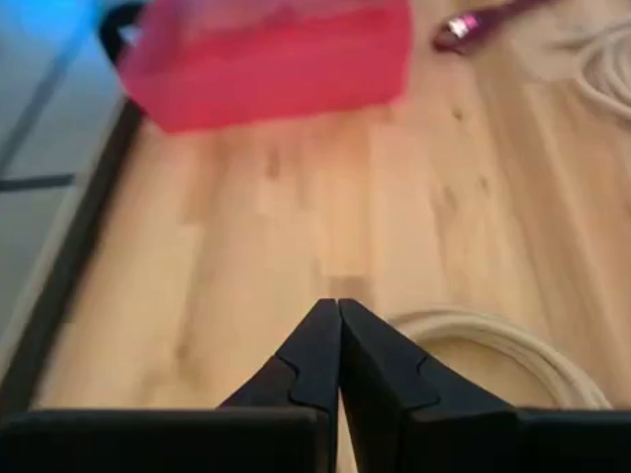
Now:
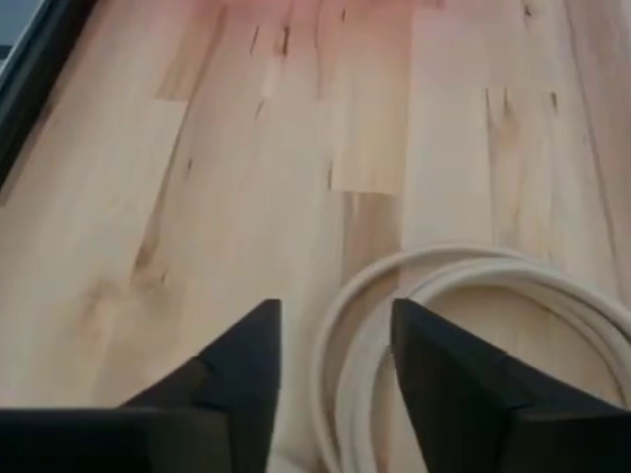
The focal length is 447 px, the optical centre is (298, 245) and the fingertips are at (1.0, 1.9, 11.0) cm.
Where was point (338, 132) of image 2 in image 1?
[320, 232]
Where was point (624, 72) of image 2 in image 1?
[537, 154]
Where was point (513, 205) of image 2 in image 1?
[460, 271]
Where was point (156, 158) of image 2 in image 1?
[184, 274]
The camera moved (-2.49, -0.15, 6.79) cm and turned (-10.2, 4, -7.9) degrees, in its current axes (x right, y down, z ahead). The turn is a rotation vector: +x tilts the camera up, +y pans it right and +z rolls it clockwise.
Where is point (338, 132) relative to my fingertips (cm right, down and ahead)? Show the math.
In image 1: (320, 232)
Lens distortion: small
Corrected for the turn = (320, 232) rotated by (10.2, -4, 7.9) degrees = (296, 152)
Disparity in x = 296 − 338 = -42 px
Pixels from centre = 296 − 298 = -2 px
Depth = (focal length × move right − pixels from centre × move ahead) / disparity = (447 × (-2.49) − (-2) × 6.79) / (-42) = (-1113.03 − (-13.58)) / (-42) = -1099.45 / (-42) = 26.2 cm
Right of the camera = (x − centre x) × depth / focal length = (338 − 298) × 26.2 / 447 = 2.3 cm
Down from the camera = (y − centre y) × depth / focal length = (132 − 245) × 26.2 / 447 = -6.6 cm
Offset = (right, down, depth) − fingertips = (2.3, -6.6, 26.2) − (1.0, 1.9, 11.0) = (1.3, -8.5, 15.2) cm
Between the fingers? no
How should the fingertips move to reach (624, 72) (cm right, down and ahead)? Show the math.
In image 1: (537, 154)
Lens distortion: small
Corrected for the turn = (537, 154) rotated by (10.2, -4, 7.9) degrees = (524, 105)
Disparity in x = 524 − 624 = -100 px
Pixels from centre = 524 − 298 = 226 px
Depth = (focal length × move right − pixels from centre × move ahead) / disparity = (447 × (-2.49) − 226 × 6.79) / (-100) = (-1113.03 − 1534.54) / (-100) = -2647.57 / (-100) = 26.5 cm
Right of the camera ≈ 19.7 cm
Down from the camera ≈ -10.4 cm
Offset = (right, down, depth) − fingertips = (19.7, -10.4, 26.5) − (1.0, 1.9, 11.0) = (18.7, -12.3, 15.5) cm
Between the fingers? no
